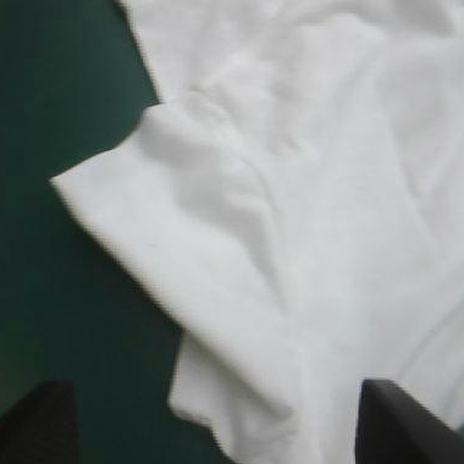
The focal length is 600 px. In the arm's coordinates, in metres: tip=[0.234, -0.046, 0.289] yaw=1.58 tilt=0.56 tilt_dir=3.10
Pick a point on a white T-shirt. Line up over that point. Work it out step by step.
White T-shirt: pixel (359, 192)
Spot straight below the gripper: (207, 395)
Gap right in the picture ≈ 0.091 m
Gap up in the picture ≈ 0.112 m
Picture right, in the arm's axes = (cos(yaw), sin(yaw)) = (cos(1.58), sin(1.58)) = (-0.009, 1.000)
Picture up, in the arm's axes = (-sin(yaw), cos(yaw)) = (-1.000, -0.009)
Move = gap right · picture right + gap up · picture up = 0.091 · (-0.009, 1.000) + 0.112 · (-1.000, -0.009) = (-0.113, 0.090) m
New position = tip + move = (0.234, -0.046) + (-0.113, 0.090) = (0.121, 0.044) m
Distance to move = √((-0.113)² + 0.090²) = 0.144 m
Lined up before the move (within 0.02 m)? 0.144 ≥ 0.02, so no
